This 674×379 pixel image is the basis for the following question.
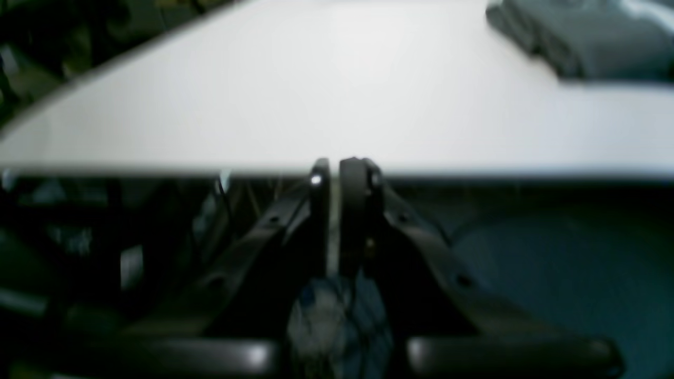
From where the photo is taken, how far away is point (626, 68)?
0.909 ft

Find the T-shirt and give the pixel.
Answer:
[589,37]
